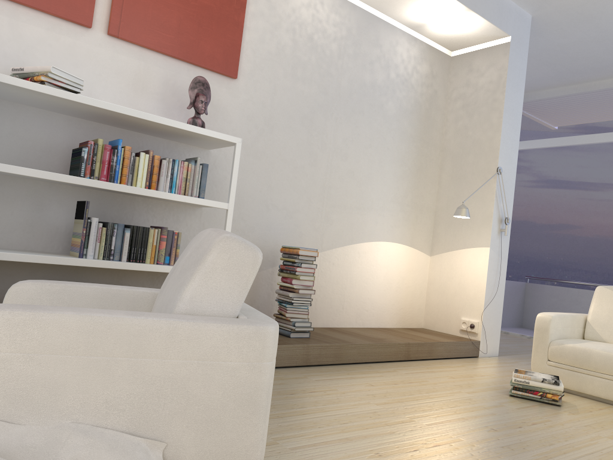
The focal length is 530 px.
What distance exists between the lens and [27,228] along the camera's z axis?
10.8 feet

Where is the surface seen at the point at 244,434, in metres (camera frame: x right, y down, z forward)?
(-0.18, 0.61, 1.57)

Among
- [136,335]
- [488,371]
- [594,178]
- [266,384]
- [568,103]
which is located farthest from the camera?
[594,178]

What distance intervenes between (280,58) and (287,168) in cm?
91

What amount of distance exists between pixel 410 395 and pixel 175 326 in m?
2.25

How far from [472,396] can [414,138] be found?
290 cm

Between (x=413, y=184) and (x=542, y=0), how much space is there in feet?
7.20

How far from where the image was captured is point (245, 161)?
14.0ft

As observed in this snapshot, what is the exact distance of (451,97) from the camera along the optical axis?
585 cm

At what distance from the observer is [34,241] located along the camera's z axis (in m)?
3.32

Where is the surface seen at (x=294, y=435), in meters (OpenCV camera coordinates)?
(-0.05, 0.91, 2.36)

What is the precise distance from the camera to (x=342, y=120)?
4.92m

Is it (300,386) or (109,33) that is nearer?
(300,386)

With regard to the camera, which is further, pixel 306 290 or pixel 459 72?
pixel 459 72

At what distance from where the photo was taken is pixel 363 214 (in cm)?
514

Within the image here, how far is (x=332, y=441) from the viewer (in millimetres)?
2346

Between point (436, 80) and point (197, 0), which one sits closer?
point (197, 0)

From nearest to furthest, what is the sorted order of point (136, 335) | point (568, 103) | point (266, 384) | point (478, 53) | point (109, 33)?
point (136, 335) → point (266, 384) → point (109, 33) → point (478, 53) → point (568, 103)

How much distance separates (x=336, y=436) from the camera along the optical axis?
2.41 metres

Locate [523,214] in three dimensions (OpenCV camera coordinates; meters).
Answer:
(4.60, -0.32, 11.26)

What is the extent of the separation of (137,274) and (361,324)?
232 cm

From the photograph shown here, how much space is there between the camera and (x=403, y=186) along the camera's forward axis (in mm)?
5489

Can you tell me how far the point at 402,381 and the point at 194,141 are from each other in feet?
7.39
